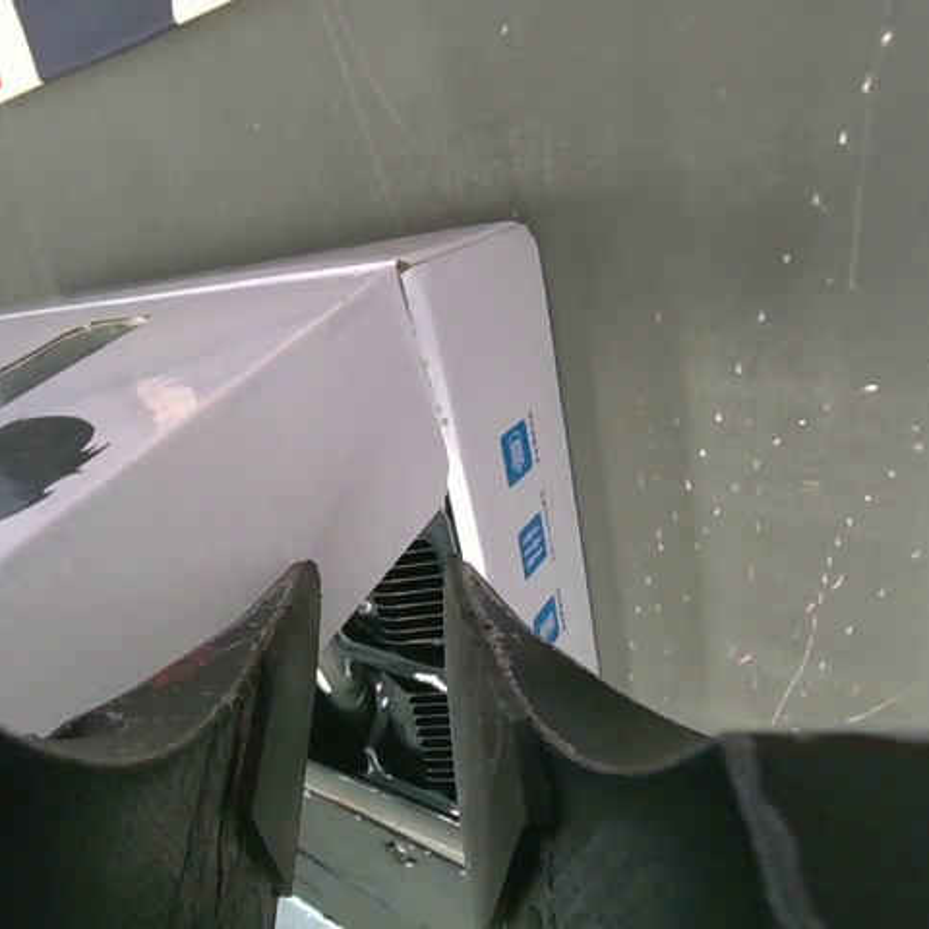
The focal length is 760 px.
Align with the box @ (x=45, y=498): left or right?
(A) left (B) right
(A)

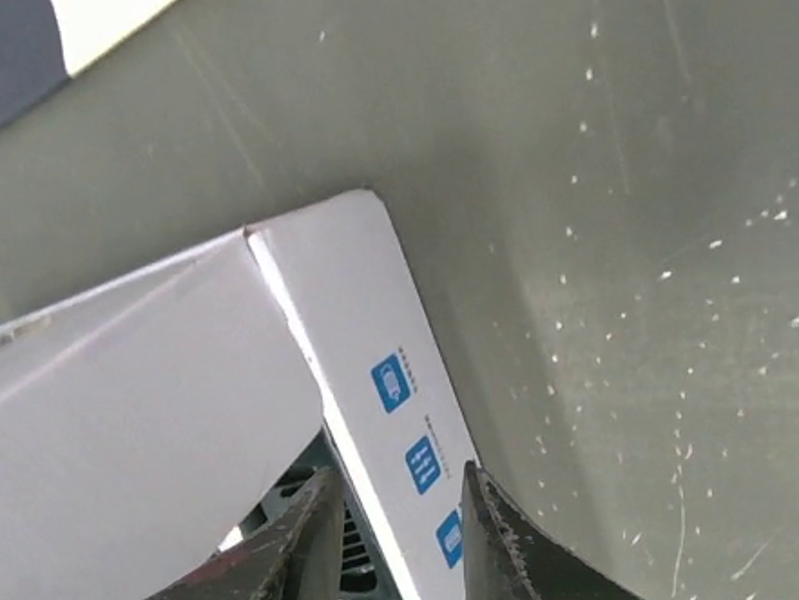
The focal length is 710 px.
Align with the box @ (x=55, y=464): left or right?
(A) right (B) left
(B)

